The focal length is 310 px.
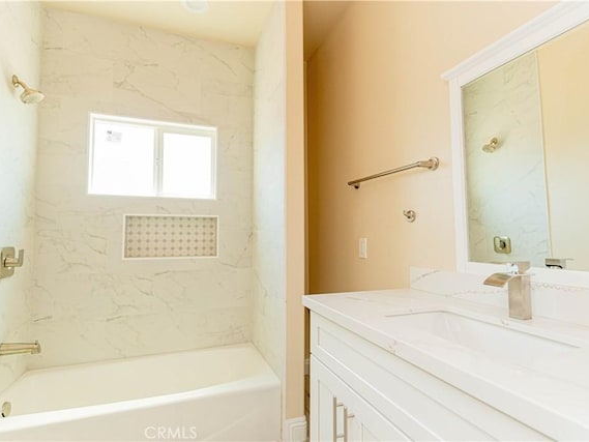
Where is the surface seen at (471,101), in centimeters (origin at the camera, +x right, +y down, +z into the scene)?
(69, -47, 123)

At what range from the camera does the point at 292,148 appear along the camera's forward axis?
170 cm

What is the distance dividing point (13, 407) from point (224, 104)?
2180 mm

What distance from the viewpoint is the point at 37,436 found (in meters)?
1.32

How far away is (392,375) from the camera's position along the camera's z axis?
743 millimetres

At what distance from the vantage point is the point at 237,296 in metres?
2.32

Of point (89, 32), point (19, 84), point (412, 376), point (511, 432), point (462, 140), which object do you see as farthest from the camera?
point (89, 32)

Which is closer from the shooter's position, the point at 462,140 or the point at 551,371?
the point at 551,371

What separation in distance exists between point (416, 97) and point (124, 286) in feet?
6.79

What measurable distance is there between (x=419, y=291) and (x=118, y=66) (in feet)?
7.69

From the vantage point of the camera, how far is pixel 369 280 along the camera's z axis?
187cm

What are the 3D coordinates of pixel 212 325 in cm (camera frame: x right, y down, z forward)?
(-59, 75, 225)

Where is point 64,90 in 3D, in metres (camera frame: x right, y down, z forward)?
(-1.47, -0.83, 2.00)

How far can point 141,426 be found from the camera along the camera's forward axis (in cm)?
146

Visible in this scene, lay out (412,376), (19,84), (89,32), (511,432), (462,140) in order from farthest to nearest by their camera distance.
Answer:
1. (89,32)
2. (19,84)
3. (462,140)
4. (412,376)
5. (511,432)

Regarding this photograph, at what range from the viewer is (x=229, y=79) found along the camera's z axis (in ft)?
7.84

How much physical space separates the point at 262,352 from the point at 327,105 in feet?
6.14

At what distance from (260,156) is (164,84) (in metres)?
0.86

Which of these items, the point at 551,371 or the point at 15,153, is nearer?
the point at 551,371

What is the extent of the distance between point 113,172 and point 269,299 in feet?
4.59

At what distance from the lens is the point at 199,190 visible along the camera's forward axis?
235cm

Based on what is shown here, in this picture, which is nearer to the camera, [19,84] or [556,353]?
[556,353]

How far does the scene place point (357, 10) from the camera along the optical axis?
2011 millimetres
